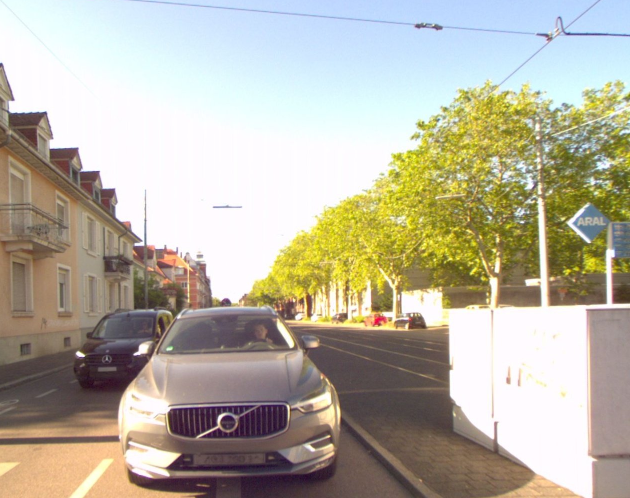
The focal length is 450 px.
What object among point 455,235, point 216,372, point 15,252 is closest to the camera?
point 216,372

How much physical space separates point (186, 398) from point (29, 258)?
14.9 meters

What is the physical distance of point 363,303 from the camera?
74.9m

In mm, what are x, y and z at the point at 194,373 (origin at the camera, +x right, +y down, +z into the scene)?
(-1207, 1223, 4241)

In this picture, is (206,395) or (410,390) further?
(410,390)

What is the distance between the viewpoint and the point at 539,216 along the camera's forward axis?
3075 centimetres

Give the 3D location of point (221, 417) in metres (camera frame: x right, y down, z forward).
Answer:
(-0.71, 1.25, 3.21)

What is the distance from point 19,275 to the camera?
1449 cm

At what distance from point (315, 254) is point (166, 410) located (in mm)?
63638

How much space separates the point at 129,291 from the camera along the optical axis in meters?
31.0

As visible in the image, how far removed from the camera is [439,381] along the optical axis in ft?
33.1

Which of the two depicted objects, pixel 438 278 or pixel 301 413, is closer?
pixel 301 413

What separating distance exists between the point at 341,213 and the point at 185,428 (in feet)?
160

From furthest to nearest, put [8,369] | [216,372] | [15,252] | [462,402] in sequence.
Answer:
[15,252] > [8,369] > [462,402] > [216,372]

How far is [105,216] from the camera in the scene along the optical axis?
79.3 ft

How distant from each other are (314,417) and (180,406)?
1127mm

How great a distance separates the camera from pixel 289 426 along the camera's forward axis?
326cm

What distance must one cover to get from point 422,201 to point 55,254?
21.3 metres

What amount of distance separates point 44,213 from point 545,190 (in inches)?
1228

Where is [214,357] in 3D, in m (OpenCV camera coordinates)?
(-1.34, 1.42, 5.73)

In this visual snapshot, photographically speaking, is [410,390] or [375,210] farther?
[375,210]

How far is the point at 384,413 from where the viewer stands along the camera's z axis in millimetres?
6974

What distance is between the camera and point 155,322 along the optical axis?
10498mm
